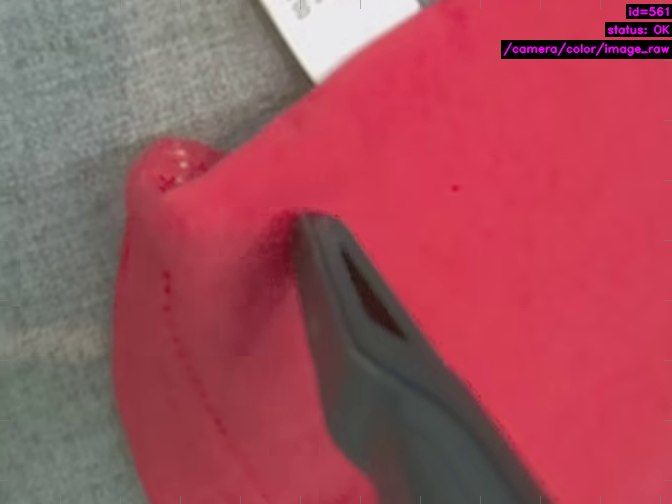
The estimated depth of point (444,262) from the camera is 5.5 in.
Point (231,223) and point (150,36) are 1.2 in apart.
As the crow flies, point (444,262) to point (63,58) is 2.9 in.
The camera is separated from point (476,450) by 3.1 in.
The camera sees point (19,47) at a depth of 4.0 in.
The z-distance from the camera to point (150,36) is 4.4 in.
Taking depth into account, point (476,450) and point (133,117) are 2.6 in apart.
